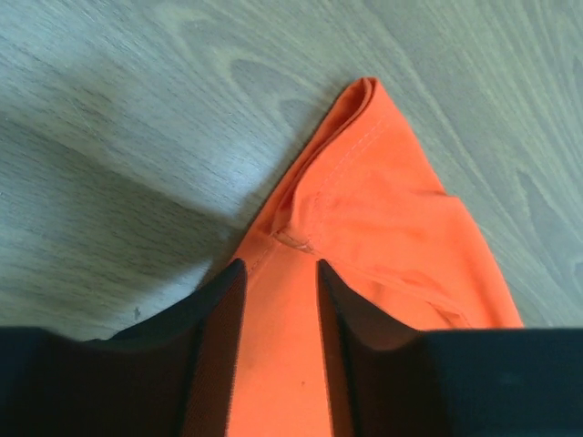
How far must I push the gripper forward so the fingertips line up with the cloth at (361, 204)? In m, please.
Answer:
0.039 m
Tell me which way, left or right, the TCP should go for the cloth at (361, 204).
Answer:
right
